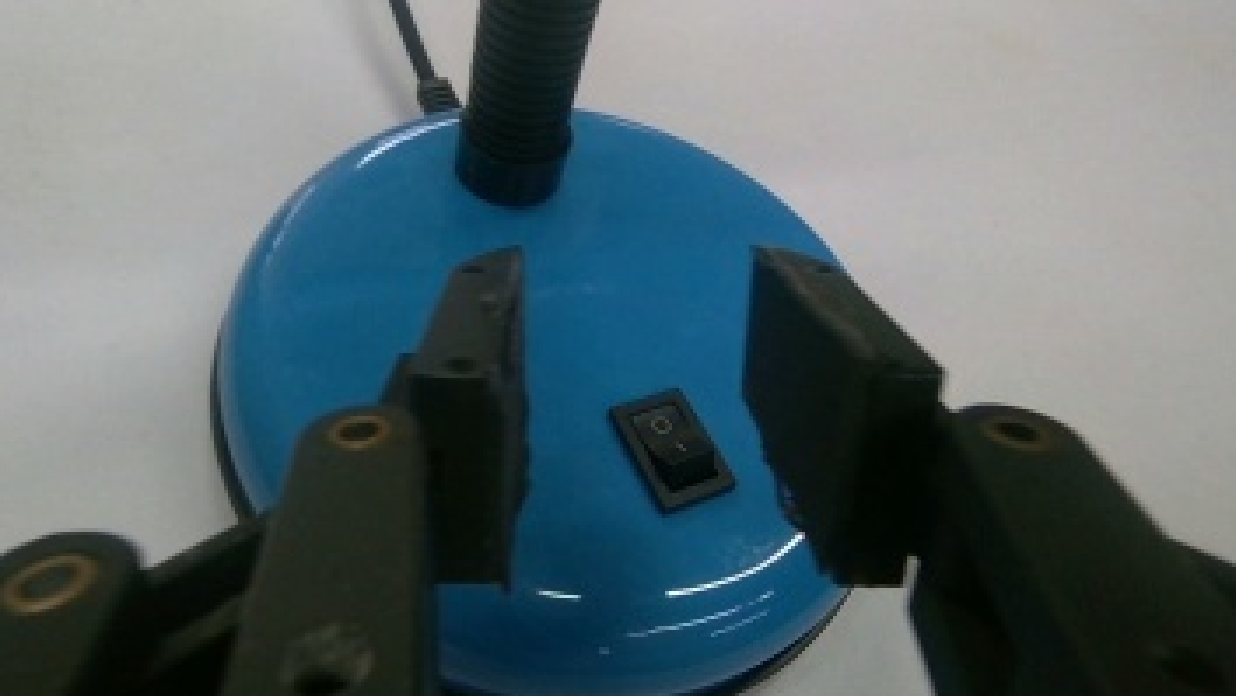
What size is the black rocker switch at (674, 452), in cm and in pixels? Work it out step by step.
True span ≈ 1.9 cm
Endpoints: (648, 400), (696, 497)
Span in the image = √((696 − 648)² + (497 − 400)²) = 108 px
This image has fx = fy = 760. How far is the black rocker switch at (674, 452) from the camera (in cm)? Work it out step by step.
Depth = focal length × true span / span in the image = 760 × 1.9 / 108 = 13.4 cm
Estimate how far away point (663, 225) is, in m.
0.167
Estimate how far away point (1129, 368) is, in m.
0.201
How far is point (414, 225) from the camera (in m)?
0.155
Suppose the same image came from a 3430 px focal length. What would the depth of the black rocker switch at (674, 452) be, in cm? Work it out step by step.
Depth = focal length × true span / span in the image = 3430 × 1.9 / 108 = 60.3 cm
